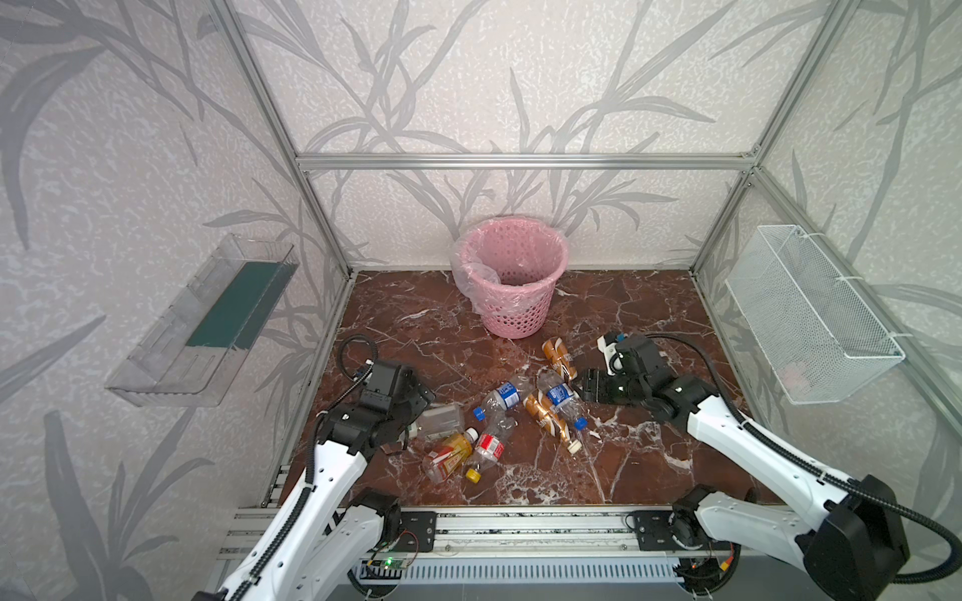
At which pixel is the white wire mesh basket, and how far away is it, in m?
(802, 337), 0.817 m
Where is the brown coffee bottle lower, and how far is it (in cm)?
(535, 402), 87.3 cm
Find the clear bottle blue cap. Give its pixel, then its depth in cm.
(506, 396), 89.0 cm
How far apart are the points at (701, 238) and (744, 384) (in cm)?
47.2
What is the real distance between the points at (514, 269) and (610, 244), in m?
0.350
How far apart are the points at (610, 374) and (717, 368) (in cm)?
46.1
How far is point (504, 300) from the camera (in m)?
0.852
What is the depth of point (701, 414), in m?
0.536
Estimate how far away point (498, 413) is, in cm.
87.3
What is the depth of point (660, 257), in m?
1.267
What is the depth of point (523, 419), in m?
0.906
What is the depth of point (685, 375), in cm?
60.2
